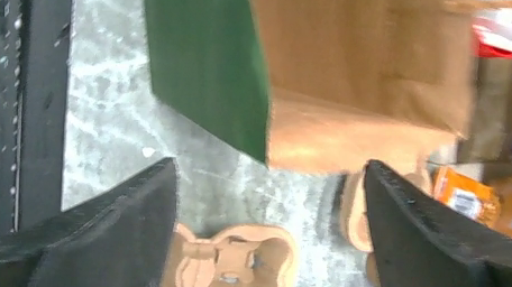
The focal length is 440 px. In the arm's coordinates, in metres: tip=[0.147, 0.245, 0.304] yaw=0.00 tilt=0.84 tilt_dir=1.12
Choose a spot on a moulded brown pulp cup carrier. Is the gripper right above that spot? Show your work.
Moulded brown pulp cup carrier: at (234, 277)
Where the gripper would land: (147, 91)
Error right in the image ≈ 0.083 m
Error up in the image ≈ -0.207 m
Image right, in the arm's axes = (cos(yaw), sin(yaw)) = (cos(0.00), sin(0.00)) = (1.000, 0.000)
Image up, in the arm's axes = (-sin(yaw), cos(yaw)) = (0.000, 1.000)
Move = error right × image right + error up × image up = 0.083 × (1.000, 0.000) + (-0.207) × (0.000, 1.000) = (0.083, -0.207) m
New position = tip + move = (0.147, 0.245) + (0.083, -0.207) = (0.230, 0.038) m
Distance to move = √(0.083² + (-0.207)²) = 0.223 m
Lined up (within 0.02 m)? 0.223 ≥ 0.02, so no
